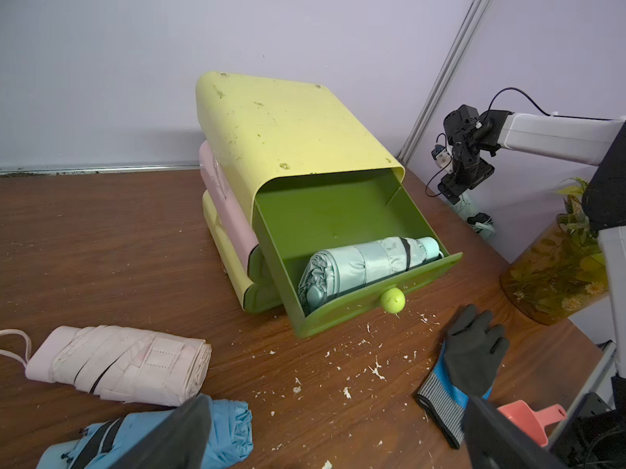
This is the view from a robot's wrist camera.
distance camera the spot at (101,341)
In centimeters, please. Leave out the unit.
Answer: 27.5
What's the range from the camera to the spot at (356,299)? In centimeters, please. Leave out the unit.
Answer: 21.0
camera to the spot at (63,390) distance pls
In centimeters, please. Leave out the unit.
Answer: 27.7
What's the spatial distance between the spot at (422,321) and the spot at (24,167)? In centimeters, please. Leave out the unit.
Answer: 72.3
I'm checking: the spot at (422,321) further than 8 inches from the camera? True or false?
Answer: True
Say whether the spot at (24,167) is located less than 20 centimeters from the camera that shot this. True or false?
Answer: False
